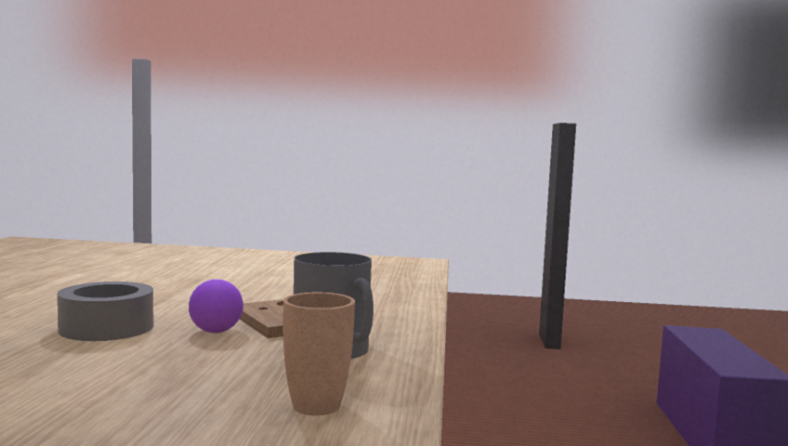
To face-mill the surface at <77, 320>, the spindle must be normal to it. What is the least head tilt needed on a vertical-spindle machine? about 90°
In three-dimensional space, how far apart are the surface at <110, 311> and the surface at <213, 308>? about 0.118m
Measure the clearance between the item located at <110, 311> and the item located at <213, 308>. about 0.048m
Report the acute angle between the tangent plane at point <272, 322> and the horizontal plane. about 2°
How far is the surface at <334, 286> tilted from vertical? about 0°
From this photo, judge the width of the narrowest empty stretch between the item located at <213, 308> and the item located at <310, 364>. about 0.210m
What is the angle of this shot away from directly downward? about 83°
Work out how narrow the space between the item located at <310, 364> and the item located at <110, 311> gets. about 0.279m
